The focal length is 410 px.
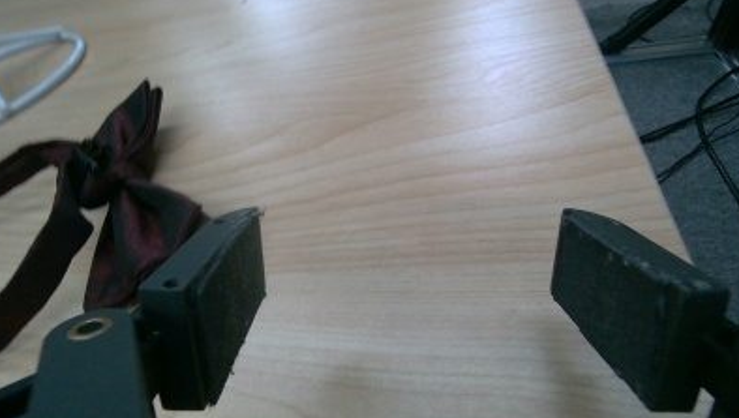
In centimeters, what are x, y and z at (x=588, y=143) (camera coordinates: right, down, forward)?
(8.3, -2.5, 15.3)

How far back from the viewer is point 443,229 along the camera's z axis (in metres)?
0.14

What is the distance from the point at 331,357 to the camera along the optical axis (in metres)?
0.12

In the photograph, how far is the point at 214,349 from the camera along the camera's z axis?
72mm

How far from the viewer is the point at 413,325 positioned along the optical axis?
12.5 cm

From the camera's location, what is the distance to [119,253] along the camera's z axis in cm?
16.2

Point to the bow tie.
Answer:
(120, 184)

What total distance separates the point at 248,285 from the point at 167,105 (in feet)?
0.61

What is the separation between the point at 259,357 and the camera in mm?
129

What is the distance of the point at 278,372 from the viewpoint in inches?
4.90

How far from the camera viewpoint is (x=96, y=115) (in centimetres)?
24.4

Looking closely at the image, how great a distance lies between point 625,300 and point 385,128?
12.8 cm

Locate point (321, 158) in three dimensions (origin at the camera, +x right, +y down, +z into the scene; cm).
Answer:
(-2.1, -2.2, 18.0)

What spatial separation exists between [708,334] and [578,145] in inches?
4.06

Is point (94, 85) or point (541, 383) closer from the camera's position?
point (541, 383)

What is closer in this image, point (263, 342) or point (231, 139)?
point (263, 342)

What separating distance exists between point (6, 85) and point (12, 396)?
1.087ft

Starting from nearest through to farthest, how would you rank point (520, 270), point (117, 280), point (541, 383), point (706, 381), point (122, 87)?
point (706, 381)
point (541, 383)
point (520, 270)
point (117, 280)
point (122, 87)
